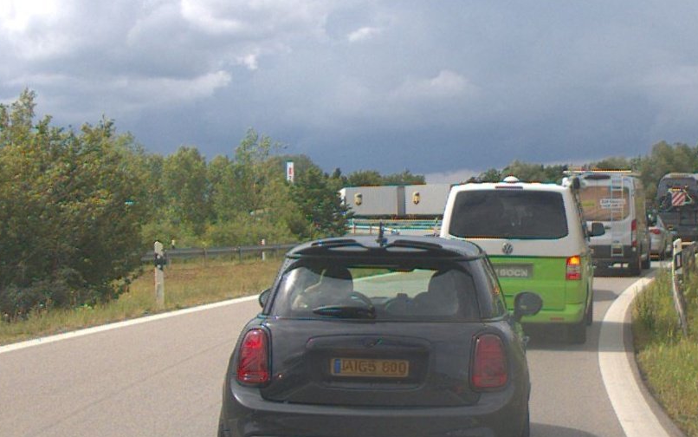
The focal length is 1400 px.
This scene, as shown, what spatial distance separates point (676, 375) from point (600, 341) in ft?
15.2

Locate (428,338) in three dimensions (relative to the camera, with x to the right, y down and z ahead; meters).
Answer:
(0.41, 0.59, 7.25)

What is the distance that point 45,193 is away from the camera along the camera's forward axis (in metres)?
30.3

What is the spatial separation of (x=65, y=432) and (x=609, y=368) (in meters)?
6.84

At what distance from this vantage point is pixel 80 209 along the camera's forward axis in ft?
100

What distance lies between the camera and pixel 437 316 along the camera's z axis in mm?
7223

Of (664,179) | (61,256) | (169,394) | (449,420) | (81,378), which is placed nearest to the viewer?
(449,420)

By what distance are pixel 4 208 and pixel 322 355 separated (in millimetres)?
23299

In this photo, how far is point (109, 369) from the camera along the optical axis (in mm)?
14486

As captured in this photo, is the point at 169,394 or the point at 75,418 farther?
the point at 169,394

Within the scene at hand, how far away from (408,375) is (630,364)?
323 inches

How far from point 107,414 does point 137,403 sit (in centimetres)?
57

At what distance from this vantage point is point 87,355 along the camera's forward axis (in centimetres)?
1579

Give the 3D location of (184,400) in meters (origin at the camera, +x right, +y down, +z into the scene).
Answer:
(-1.39, 1.47, 11.95)

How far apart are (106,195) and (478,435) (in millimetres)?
24953

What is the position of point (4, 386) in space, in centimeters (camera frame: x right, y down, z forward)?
(-317, 147, 1299)

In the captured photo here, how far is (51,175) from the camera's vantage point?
29979 mm

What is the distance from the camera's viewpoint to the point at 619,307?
23959 mm

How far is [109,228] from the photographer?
3156 centimetres

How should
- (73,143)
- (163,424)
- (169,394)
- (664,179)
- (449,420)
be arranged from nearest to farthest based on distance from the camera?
1. (449,420)
2. (163,424)
3. (169,394)
4. (73,143)
5. (664,179)

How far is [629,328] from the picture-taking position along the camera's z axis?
19.6m

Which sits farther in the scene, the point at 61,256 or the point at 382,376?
the point at 61,256

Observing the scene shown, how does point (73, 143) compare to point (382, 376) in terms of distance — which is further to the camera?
point (73, 143)
